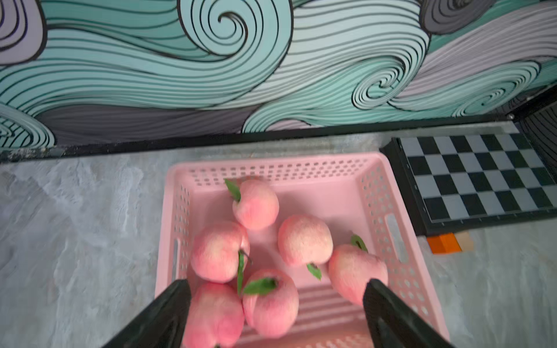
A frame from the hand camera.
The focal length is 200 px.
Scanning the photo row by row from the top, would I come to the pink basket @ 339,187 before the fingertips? Yes.
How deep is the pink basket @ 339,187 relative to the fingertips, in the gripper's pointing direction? 275 mm along the approach axis.
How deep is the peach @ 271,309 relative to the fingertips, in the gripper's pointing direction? 80 mm along the approach axis.
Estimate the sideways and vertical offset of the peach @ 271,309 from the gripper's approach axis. In the gripper's frame, pointing the fingers straight at the peach @ 271,309 calls for a shift of 4 mm to the left and 152 mm down.
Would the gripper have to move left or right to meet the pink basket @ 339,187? Easy: right.
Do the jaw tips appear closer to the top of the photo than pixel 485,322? Yes.
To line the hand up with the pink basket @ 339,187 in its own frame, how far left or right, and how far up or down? Shift 128 mm to the right and 106 mm down.
